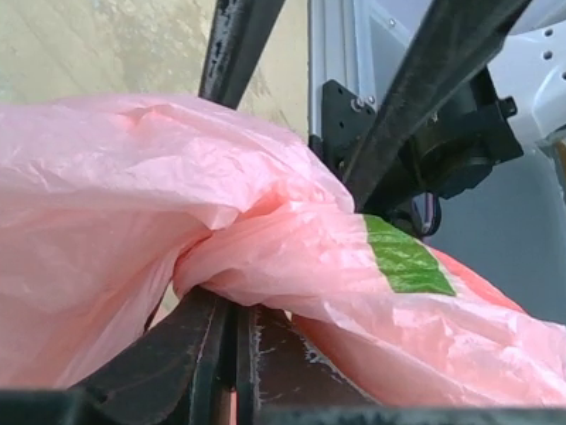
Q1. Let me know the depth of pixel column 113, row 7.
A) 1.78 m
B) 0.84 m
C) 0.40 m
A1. C) 0.40 m

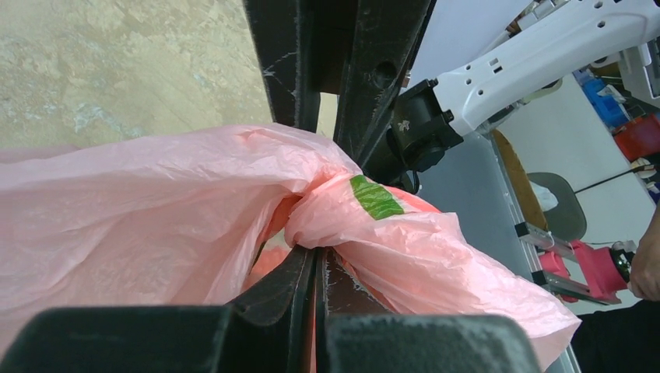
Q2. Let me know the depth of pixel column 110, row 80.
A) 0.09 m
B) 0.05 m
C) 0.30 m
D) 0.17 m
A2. C) 0.30 m

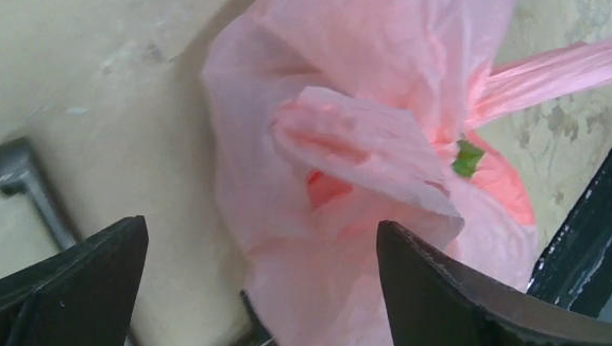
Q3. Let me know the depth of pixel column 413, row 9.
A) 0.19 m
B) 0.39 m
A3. A) 0.19 m

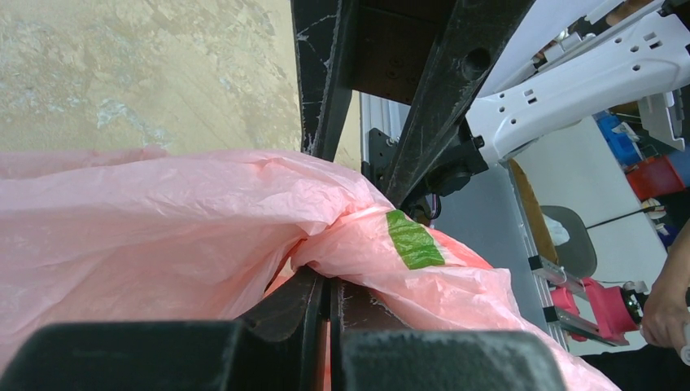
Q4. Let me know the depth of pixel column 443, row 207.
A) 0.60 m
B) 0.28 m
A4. A) 0.60 m

